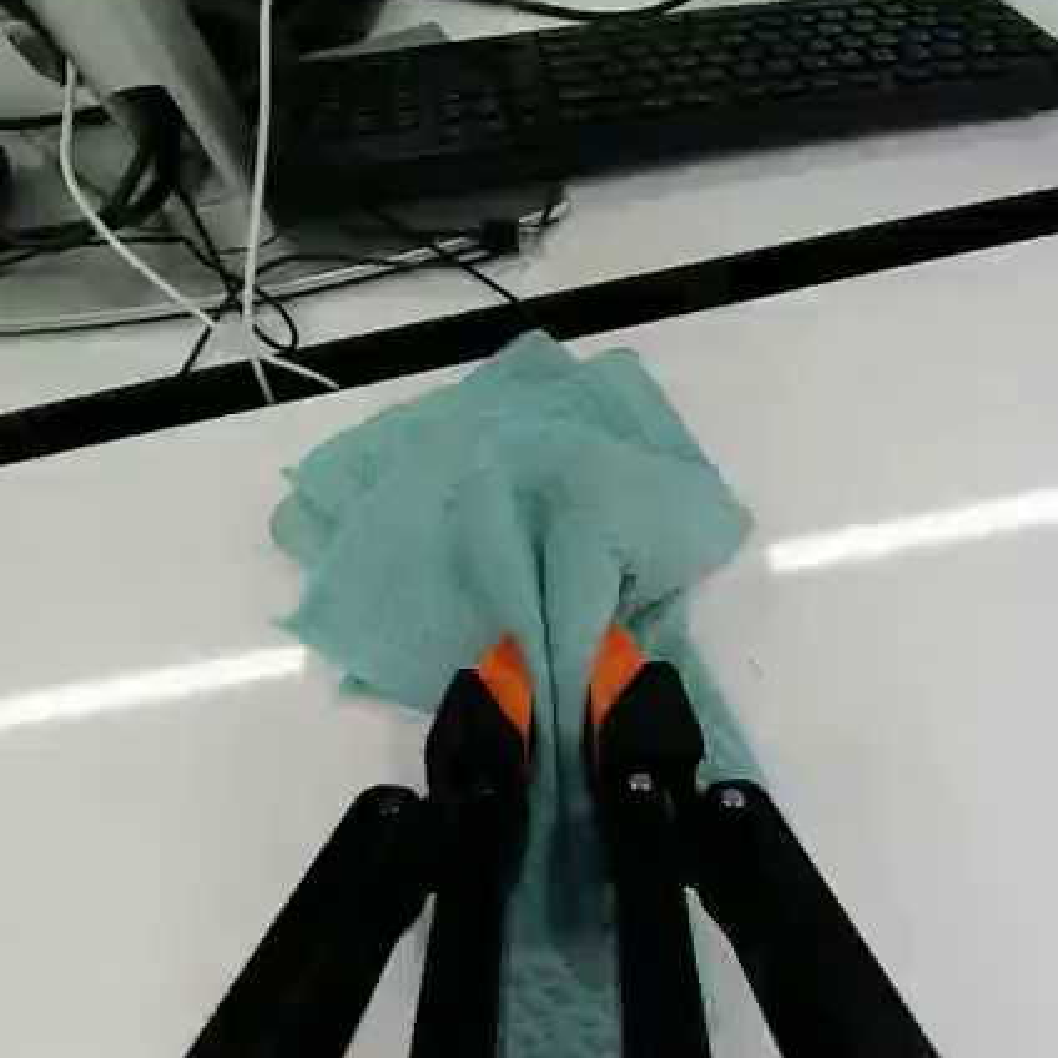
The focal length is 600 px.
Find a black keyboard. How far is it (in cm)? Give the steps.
Location: (702, 81)
Opposite edges: (272, 143), (1047, 32)
Size in pixels = √((1047 − 272)² + (143 − 32)²) = 783 px
Physical size ≈ 43.0 cm
Depth = focal length × physical size / size in pixels = 600 × 43.0 / 783 = 33.0 cm
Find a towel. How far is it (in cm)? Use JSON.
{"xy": [615, 502], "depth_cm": 19.1}
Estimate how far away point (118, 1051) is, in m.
0.180
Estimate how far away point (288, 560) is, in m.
0.249
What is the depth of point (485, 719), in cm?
12.9
